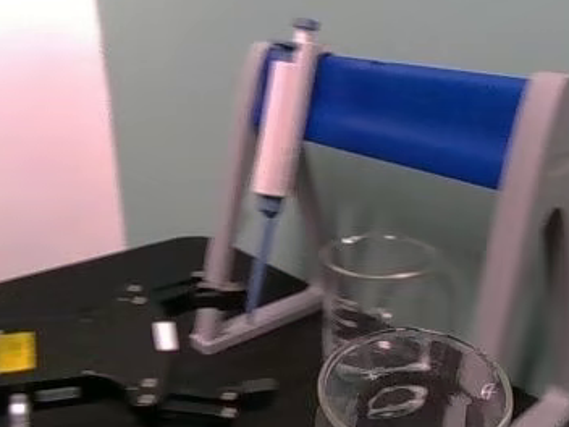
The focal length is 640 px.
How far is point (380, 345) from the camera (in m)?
0.164
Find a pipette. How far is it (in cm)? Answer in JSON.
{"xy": [291, 78], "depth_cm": 48.1}
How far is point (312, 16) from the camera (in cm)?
62.5
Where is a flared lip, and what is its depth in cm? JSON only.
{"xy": [424, 248], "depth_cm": 52.6}
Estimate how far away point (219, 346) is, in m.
0.578
